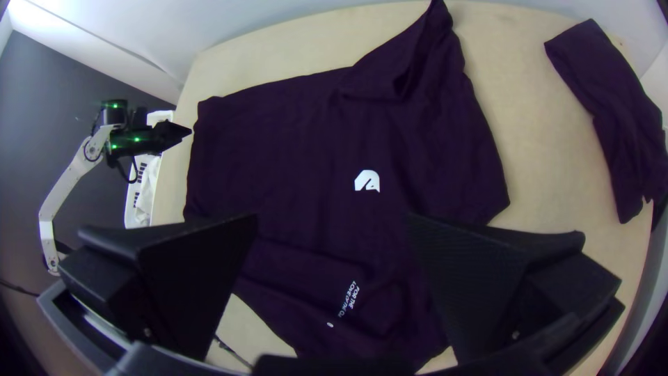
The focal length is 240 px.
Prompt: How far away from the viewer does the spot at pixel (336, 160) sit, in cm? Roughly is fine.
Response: 34

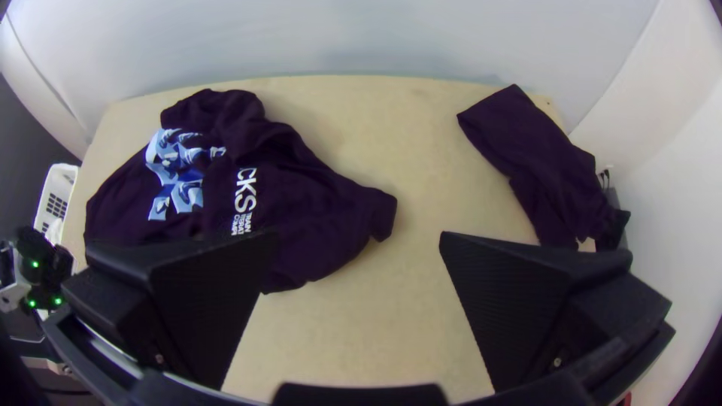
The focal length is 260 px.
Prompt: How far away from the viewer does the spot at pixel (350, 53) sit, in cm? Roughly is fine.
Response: 47

